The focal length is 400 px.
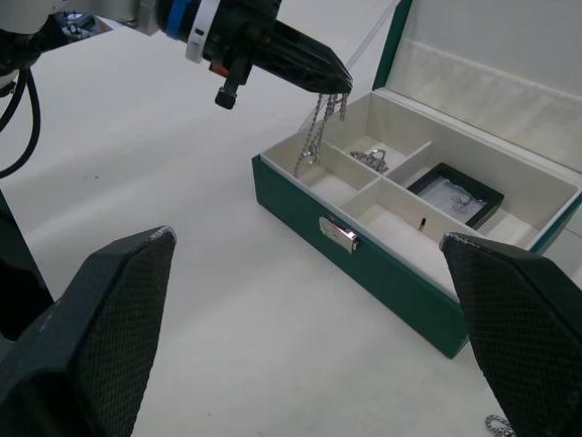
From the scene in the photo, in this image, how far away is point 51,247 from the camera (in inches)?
14.63

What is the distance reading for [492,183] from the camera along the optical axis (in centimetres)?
36.5

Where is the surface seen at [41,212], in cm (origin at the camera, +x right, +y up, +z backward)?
(-26.1, 0.6, -40.2)

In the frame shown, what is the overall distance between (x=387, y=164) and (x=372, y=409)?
0.248 metres

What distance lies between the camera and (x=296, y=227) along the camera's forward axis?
0.364 meters

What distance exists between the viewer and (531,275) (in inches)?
2.86

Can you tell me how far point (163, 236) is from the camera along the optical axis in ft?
0.308

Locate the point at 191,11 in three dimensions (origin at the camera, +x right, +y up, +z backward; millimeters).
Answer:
(-65, 135, -251)

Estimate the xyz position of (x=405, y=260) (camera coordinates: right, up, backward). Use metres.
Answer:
(0.078, -0.029, -0.270)

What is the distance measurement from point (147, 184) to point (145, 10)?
0.683ft

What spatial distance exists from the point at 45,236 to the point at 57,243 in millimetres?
19

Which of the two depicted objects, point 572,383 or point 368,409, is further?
point 368,409

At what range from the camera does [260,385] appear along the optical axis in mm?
279

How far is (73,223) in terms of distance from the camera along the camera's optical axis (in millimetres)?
391

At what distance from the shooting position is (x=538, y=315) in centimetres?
6.8

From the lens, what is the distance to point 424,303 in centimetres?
27.3

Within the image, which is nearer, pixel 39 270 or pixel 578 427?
pixel 578 427

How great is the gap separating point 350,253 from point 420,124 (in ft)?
0.557

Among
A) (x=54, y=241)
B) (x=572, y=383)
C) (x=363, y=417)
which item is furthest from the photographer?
(x=54, y=241)

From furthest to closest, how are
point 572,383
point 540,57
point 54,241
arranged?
point 54,241 → point 540,57 → point 572,383

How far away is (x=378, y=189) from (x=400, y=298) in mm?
115

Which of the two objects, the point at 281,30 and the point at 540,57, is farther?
the point at 540,57

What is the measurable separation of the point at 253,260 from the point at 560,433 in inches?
11.68
